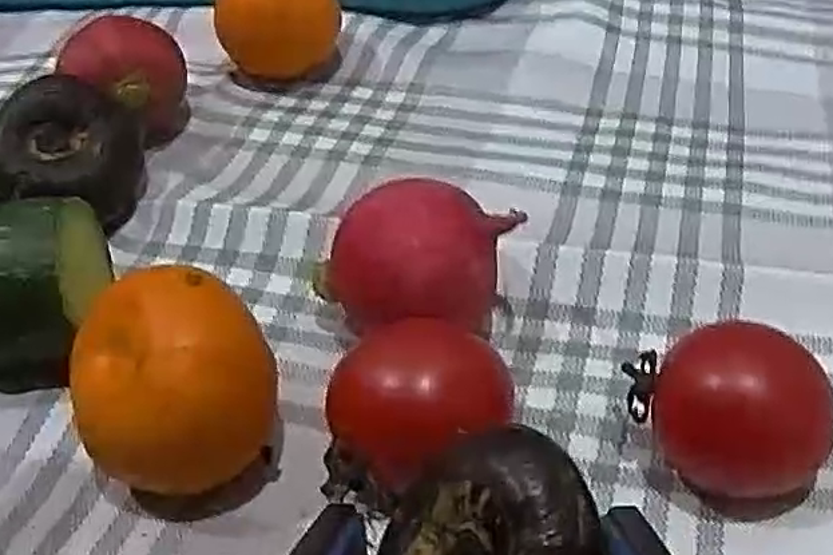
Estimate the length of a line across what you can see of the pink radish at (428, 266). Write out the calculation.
Actual size ~ 3.6 cm
Endpoints: (332, 233), (496, 289)
Size in pixels = sqrt((496 - 332)**2 + (289 - 233)**2) = 173 px
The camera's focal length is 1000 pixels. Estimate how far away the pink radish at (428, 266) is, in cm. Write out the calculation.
Depth = focal length * actual size / size in pixels = 1000 * 3.6 / 173 = 20.8 cm
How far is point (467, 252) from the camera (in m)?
0.20
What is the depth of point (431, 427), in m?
0.17
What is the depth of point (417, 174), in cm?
26.7
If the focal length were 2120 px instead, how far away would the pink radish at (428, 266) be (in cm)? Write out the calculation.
Depth = focal length * actual size / size in pixels = 2120 * 3.6 / 173 = 44.1 cm
